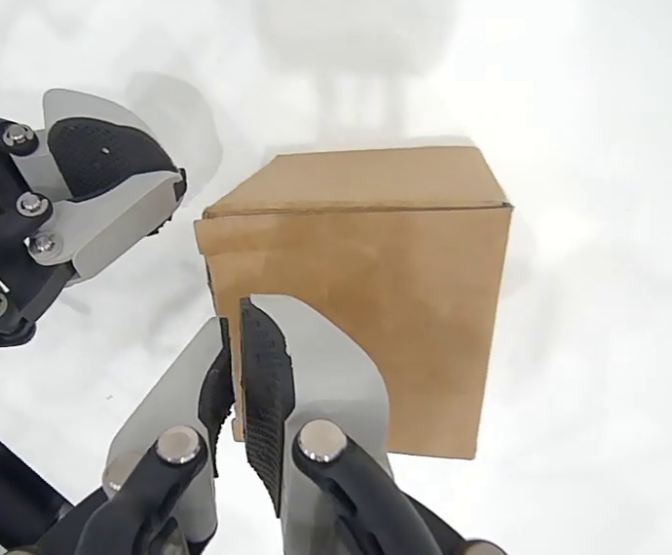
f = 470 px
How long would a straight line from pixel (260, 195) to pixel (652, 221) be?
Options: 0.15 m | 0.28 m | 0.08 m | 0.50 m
0.15 m
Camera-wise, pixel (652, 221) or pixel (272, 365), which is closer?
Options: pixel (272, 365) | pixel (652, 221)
pixel (272, 365)
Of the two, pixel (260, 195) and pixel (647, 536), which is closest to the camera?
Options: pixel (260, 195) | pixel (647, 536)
pixel (260, 195)
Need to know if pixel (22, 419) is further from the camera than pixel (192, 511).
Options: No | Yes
Yes
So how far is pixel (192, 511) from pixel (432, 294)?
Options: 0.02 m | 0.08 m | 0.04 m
0.08 m
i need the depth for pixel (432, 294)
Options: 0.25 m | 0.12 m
0.12 m
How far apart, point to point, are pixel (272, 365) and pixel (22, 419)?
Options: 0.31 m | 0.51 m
0.31 m
